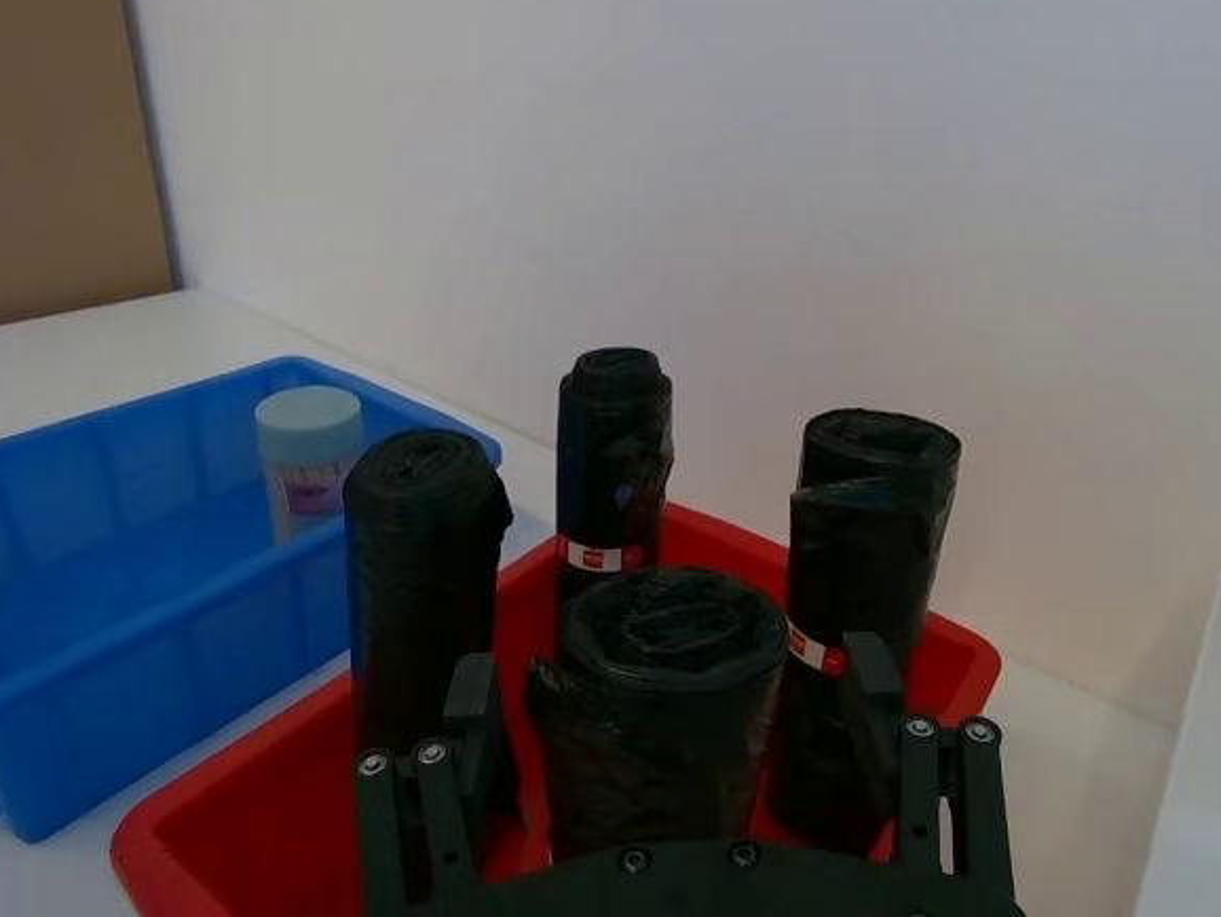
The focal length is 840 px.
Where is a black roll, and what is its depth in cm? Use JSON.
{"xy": [651, 704], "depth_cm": 15.3}
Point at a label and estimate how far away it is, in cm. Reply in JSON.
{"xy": [820, 658], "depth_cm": 26.5}
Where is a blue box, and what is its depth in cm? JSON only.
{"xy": [113, 573], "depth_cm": 41.0}
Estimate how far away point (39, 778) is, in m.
0.272
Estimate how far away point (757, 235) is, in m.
0.419
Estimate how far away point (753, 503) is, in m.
0.476
